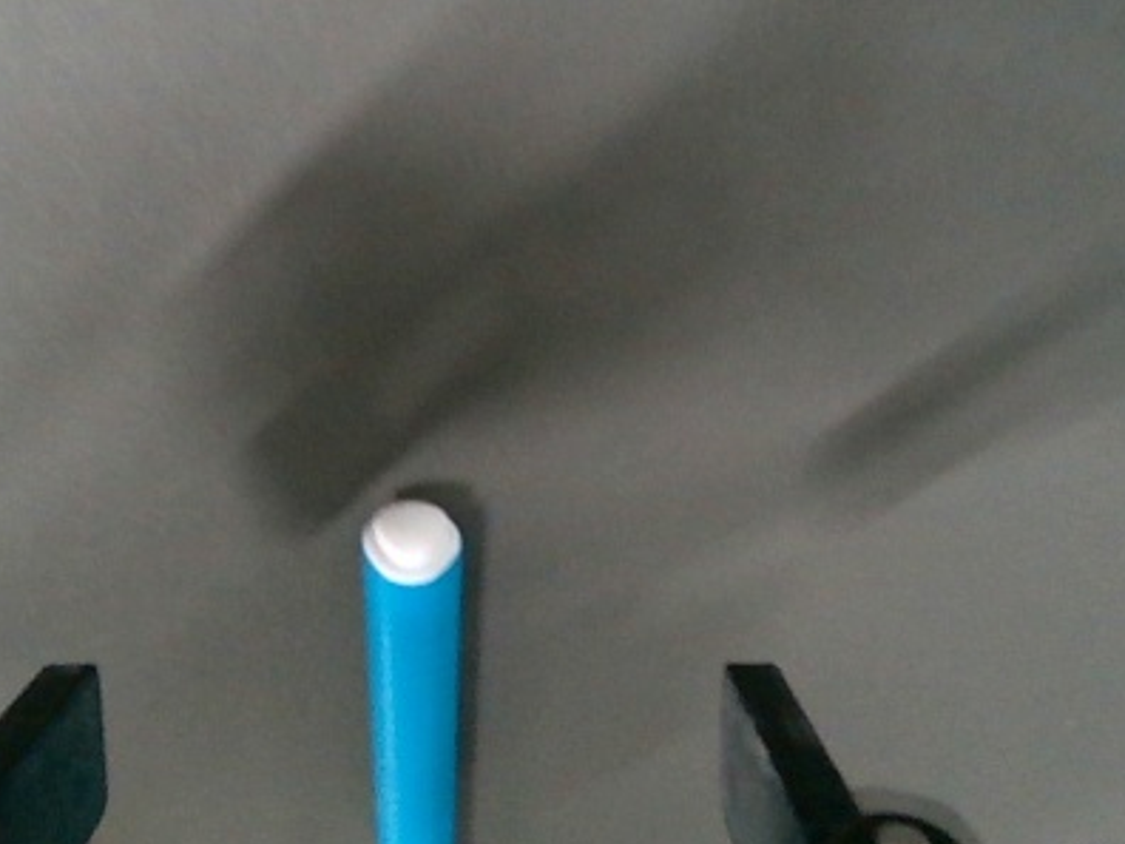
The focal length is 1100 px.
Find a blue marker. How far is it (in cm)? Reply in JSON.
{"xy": [413, 541], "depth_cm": 15.6}
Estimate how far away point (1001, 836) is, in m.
0.213
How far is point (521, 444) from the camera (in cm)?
16.3
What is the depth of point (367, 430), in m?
0.162
